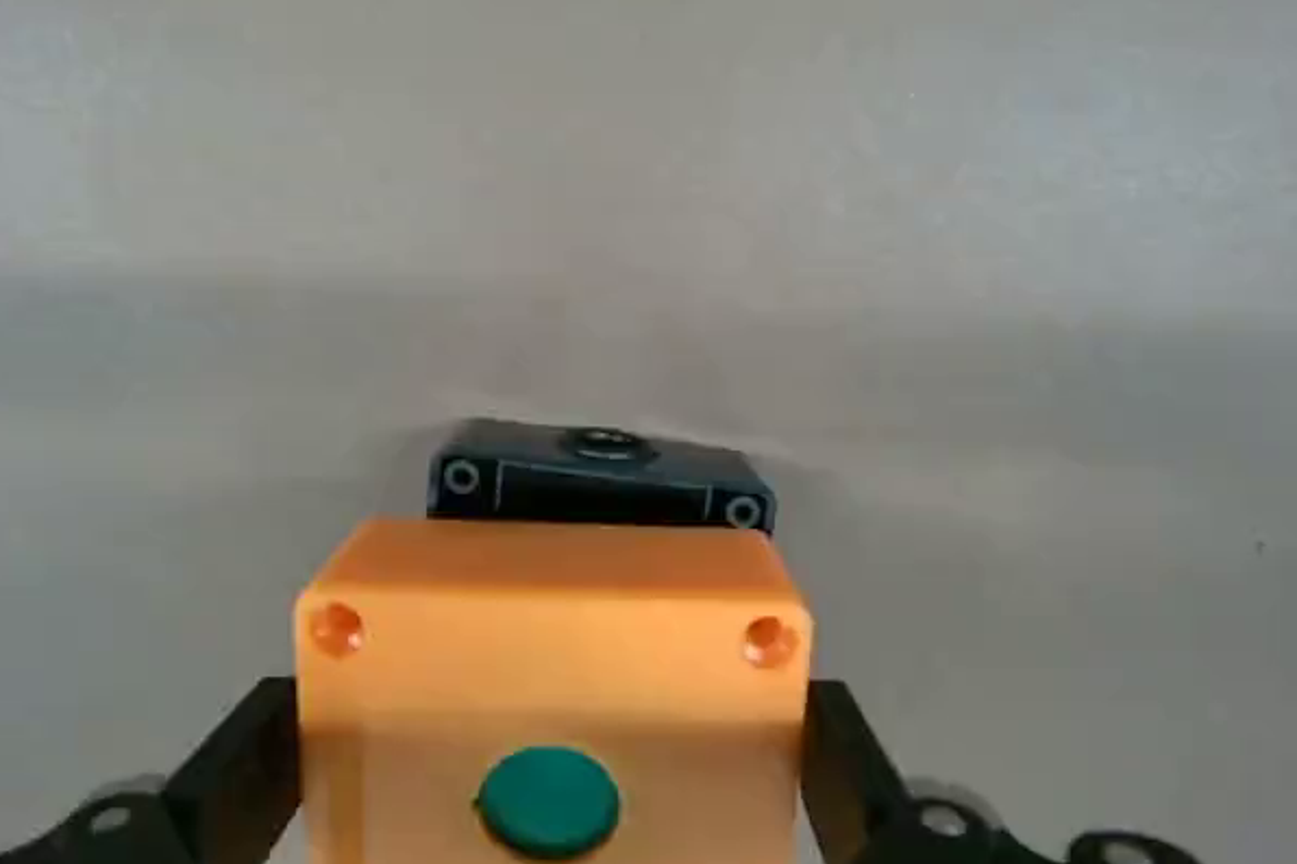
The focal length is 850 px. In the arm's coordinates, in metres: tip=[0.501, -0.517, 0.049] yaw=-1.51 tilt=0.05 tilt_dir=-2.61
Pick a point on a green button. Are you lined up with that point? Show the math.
Green button: pixel (547, 804)
Going straight down, the gripper lands at: (559, 692)
Error right in the picture ≈ -0.001 m
Error up in the picture ≈ -0.003 m
Picture right, in the arm's axes = (cos(yaw), sin(yaw)) = (cos(-1.51), sin(-1.51)) = (0.061, -0.998)
Picture up, in the arm's axes = (-sin(yaw), cos(yaw)) = (0.998, 0.061)
Move = error right × picture right + error up × picture up = -0.001 × (0.061, -0.998) + (-0.003) × (0.998, 0.061) = (-0.003, 0.001) m
New position = tip + move = (0.501, -0.517) + (-0.003, 0.001) = (0.498, -0.516) m
Distance to move = √((-0.003)² + 0.001²) = 0.003 m
Lined up (within 0.02 m)? 0.003 < 0.02, so yes
